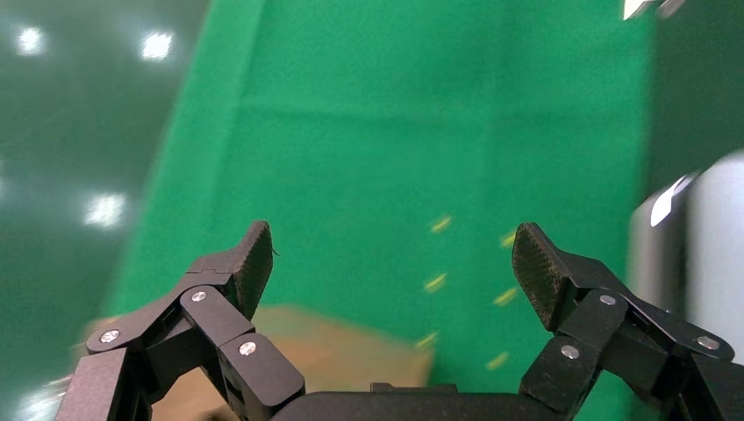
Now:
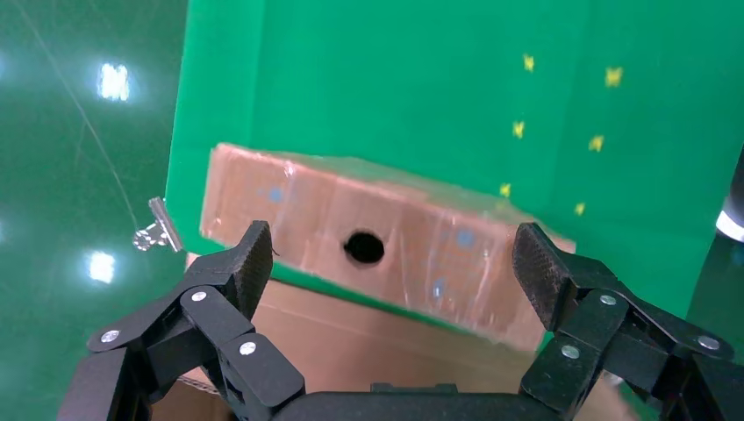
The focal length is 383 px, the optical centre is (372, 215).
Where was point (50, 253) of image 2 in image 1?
out of view
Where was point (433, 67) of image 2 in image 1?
[357, 229]
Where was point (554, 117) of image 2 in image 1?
[466, 270]
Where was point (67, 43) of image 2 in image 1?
[39, 216]
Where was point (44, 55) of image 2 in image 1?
[15, 227]
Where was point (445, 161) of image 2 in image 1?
[371, 314]
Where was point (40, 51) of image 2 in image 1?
[12, 223]
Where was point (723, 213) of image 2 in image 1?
hidden
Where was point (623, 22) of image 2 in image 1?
[512, 188]
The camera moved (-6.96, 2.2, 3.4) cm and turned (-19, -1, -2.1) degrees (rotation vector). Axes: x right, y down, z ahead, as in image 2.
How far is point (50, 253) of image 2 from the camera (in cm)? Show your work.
Same point in image 1: out of view, so can't triangulate
Estimated depth ≈ 45.8 cm
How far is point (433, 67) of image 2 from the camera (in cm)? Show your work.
Same point in image 1: (357, 229)
Lens distortion: small
Without the rotation = (357, 229) rotated by (19, 1, 2.1) degrees = (365, 98)
Disparity in x = 365 − 433 = -68 px
Pixels from centre = 365 − 372 = -7 px
Depth = (focal length × move right − pixels from centre × move ahead) / disparity = (383 × (-6.96) − (-7) × 3.4) / (-68) = (-2665.68 − (-23.8)) / (-68) = -2641.88 / (-68) = 38.9 cm
